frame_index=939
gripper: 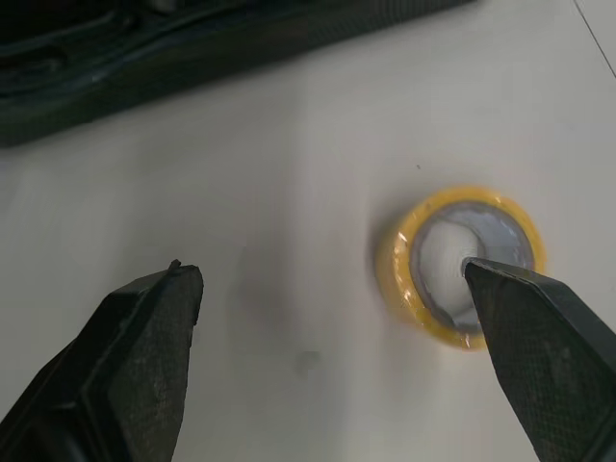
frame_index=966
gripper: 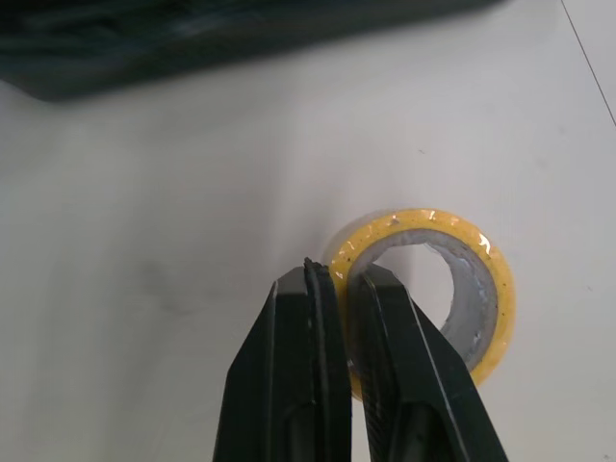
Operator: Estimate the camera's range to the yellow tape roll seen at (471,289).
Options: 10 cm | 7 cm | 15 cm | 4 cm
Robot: 10 cm
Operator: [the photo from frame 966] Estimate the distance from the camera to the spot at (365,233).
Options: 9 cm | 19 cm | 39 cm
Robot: 9 cm
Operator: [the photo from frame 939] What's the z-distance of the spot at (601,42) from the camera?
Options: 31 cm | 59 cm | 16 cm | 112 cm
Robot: 16 cm
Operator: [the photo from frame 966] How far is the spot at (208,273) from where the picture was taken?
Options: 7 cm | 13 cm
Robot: 13 cm
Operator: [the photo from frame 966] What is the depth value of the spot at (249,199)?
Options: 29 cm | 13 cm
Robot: 13 cm
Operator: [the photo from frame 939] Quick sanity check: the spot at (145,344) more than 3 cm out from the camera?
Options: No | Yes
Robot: Yes
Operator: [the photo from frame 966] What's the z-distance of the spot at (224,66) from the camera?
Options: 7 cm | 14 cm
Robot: 14 cm
